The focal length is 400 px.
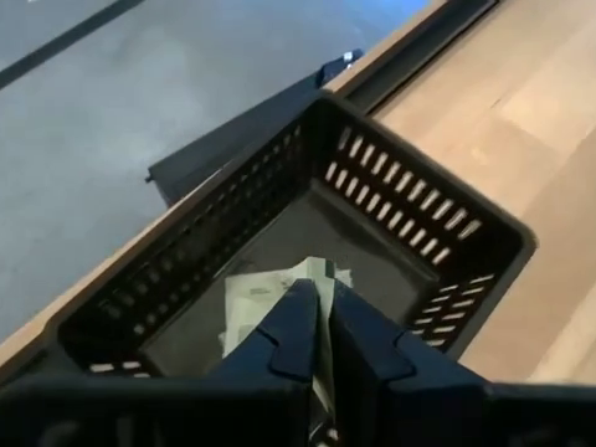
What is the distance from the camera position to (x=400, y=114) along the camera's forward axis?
9.94 inches

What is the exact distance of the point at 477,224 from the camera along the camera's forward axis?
0.17 m

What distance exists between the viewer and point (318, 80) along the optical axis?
70.6 cm

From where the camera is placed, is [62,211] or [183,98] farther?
[183,98]

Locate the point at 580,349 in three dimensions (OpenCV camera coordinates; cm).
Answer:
(13.5, 6.0, 20.1)

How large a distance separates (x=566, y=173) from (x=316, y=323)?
229 mm

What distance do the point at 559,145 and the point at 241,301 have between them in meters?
0.21

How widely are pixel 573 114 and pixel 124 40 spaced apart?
154.0cm

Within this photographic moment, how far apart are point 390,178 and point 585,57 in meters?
0.20

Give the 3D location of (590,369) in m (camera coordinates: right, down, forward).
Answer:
(0.137, 0.069, 0.197)

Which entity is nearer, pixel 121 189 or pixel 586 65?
pixel 586 65

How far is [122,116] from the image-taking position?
127.3 centimetres

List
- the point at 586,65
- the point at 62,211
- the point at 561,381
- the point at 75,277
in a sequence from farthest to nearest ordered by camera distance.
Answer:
the point at 62,211
the point at 75,277
the point at 586,65
the point at 561,381

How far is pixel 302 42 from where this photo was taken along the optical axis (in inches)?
57.54

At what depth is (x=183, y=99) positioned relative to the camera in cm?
131.5

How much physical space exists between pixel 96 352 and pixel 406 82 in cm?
23.3

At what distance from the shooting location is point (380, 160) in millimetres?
189

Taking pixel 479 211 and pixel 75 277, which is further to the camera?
pixel 75 277

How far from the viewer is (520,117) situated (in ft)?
0.85

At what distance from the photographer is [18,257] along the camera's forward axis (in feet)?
3.40

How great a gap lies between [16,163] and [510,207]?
1.38 meters

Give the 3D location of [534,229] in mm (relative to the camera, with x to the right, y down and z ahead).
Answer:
(127, 3, 227)

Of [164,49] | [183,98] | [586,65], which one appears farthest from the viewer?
[164,49]
